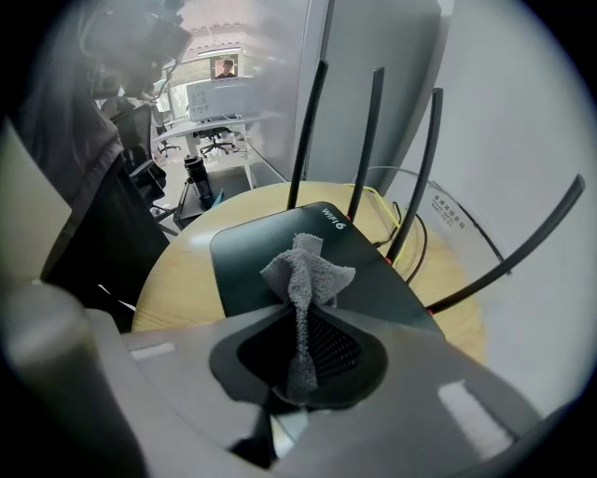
Prompt: what is distance of the black router at pixel (249, 255) to the camera
A: 14 centimetres
B: 7 centimetres
Response: A: 14 centimetres

Prompt: What's the z-distance of pixel (259, 209) from the camera?
A: 16 centimetres
B: 38 centimetres
C: 57 centimetres
D: 25 centimetres
Response: D: 25 centimetres

Prompt: camera to pixel (301, 323) distance pls
A: 10 centimetres
B: 5 centimetres
C: 19 centimetres
Response: A: 10 centimetres

